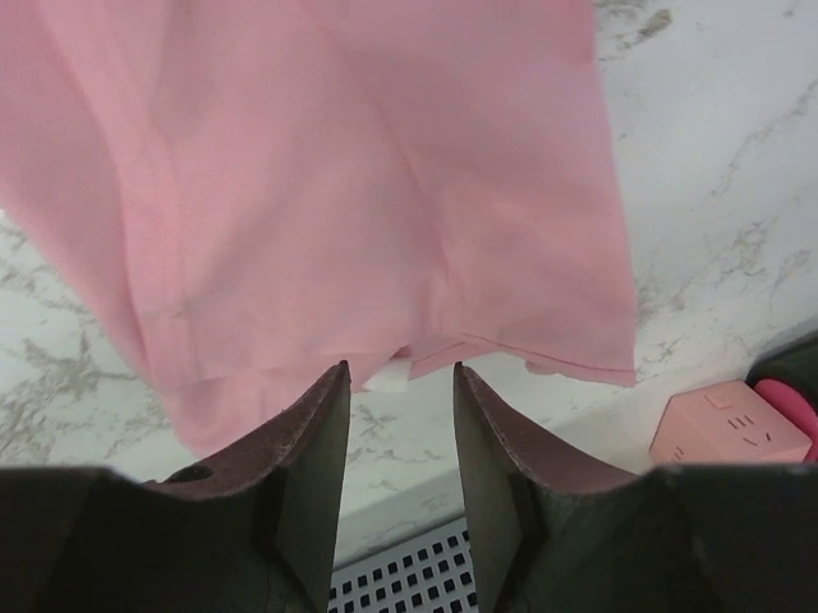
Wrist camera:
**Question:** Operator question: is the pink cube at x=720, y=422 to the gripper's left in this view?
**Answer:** no

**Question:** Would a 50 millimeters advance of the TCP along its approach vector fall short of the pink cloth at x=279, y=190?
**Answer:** yes

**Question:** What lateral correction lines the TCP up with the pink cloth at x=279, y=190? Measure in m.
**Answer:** 0.044 meters to the left

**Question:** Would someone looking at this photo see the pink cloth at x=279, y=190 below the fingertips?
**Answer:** no

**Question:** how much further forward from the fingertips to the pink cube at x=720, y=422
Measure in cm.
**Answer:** 6.7 centimeters

